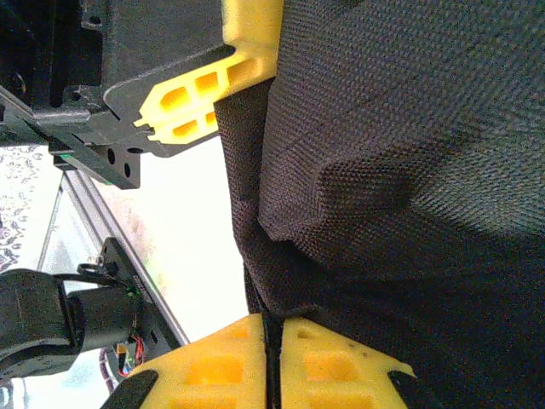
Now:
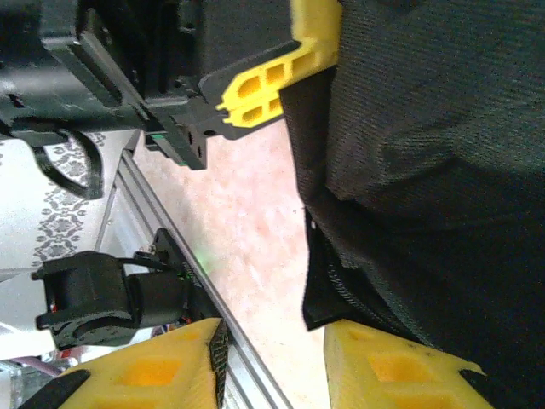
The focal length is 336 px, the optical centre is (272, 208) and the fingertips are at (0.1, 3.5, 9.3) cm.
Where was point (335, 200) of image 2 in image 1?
[268, 240]
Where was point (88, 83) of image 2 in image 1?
out of view
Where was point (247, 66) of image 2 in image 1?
[167, 75]
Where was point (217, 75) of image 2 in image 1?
[126, 86]
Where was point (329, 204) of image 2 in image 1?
[264, 245]
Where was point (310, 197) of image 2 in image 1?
[245, 235]
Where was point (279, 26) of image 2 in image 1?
[208, 27]
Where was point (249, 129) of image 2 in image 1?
[184, 145]
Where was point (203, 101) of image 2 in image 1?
[114, 117]
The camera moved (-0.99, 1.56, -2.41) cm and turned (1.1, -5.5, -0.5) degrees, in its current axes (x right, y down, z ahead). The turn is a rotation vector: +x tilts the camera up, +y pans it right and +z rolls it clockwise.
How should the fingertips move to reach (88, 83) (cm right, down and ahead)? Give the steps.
Match in image 1: out of view, so can't triangulate
Depth ≈ 10.1 cm
Right of the camera = (x - centre x) × depth / focal length = (88 - 272) × 10.1 / 336 = -5.5 cm
Down from the camera = (y - centre y) × depth / focal length = (83 - 208) × 10.1 / 336 = -3.8 cm
From the fingertips = (right, down, depth) - fingertips = (-5.5, -3.8, 10.1) - (0.1, 3.5, 9.3) = (-5.6, -7.3, 0.8) cm
Between the fingers? no
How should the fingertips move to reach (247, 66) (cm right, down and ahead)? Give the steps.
Match in image 1: (167, 75)
Lens distortion: small
Corrected for the turn = (167, 75) rotated by (-1.1, 5.5, 0.5) degrees = (203, 85)
Shift in x = 203 - 247 = -44 px
Pixels from centre = 203 - 272 = -69 px
Depth = (focal length × move right - pixels from centre × move ahead) / shift = (336 × (-0.99) - (-69) × (-2.41)) / (-44) = (-332.64 - 166.29) / (-44) = -498.93 / (-44) = 11.3 cm
Right of the camera = (x - centre x) × depth / focal length = (247 - 272) × 11.3 / 336 = -0.8 cm
Down from the camera = (y - centre y) × depth / focal length = (66 - 208) × 11.3 / 336 = -4.8 cm
From the fingertips = (right, down, depth) - fingertips = (-0.8, -4.8, 11.3) - (0.1, 3.5, 9.3) = (-0.9, -8.3, 2.0) cm
Between the fingers? no
